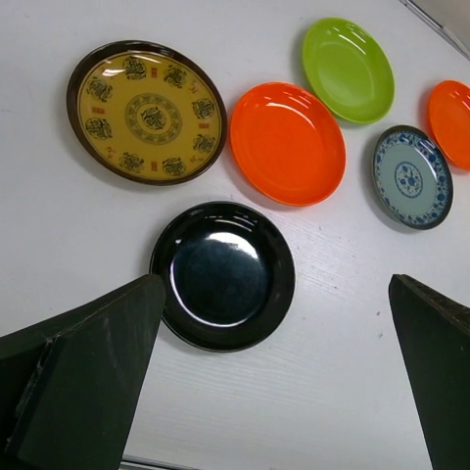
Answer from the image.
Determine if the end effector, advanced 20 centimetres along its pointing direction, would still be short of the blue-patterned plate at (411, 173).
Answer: yes
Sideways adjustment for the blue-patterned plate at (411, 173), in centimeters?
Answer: right by 18.1 centimetres
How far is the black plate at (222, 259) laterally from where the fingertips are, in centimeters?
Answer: left by 6.2 centimetres
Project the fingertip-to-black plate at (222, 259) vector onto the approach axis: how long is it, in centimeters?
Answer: 15.0 centimetres
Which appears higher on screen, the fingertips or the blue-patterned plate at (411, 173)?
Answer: the blue-patterned plate at (411, 173)
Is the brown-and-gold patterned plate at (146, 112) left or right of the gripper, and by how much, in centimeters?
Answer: left by 13.6 centimetres
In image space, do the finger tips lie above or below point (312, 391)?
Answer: above
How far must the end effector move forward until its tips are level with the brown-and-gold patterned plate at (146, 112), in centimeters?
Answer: 25.8 centimetres
